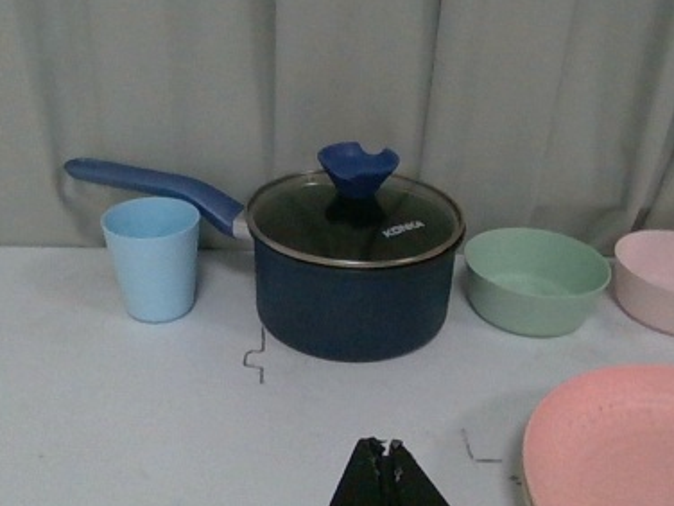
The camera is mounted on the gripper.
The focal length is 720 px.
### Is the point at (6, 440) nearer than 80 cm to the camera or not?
yes

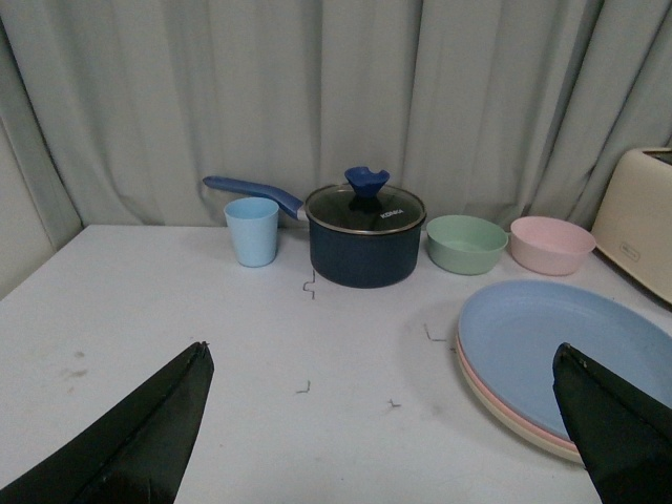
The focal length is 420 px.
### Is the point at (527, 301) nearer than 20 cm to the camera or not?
no

